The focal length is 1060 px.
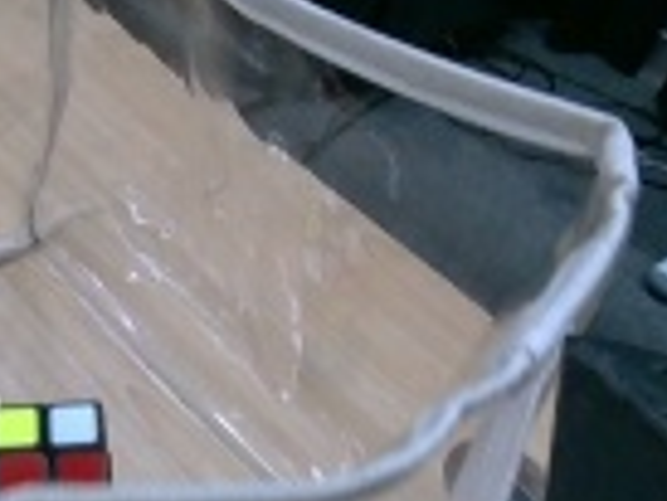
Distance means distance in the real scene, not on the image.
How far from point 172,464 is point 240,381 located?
0.183ft

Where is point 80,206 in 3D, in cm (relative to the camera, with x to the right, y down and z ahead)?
(-12.1, -2.1, 49.5)

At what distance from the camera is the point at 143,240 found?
0.490 meters

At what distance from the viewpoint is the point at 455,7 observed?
193.2cm

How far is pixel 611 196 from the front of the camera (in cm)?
23.0

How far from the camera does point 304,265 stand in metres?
0.513

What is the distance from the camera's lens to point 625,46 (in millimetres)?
2264

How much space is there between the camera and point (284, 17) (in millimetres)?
255

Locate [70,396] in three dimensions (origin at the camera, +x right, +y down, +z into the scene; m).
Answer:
(-0.104, 0.058, 0.408)

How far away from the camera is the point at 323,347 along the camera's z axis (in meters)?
0.474

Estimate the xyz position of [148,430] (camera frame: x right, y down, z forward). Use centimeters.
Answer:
(-7.3, 7.1, 40.8)

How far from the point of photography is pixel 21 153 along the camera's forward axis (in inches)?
19.99

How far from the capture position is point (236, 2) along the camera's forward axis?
26.3 cm
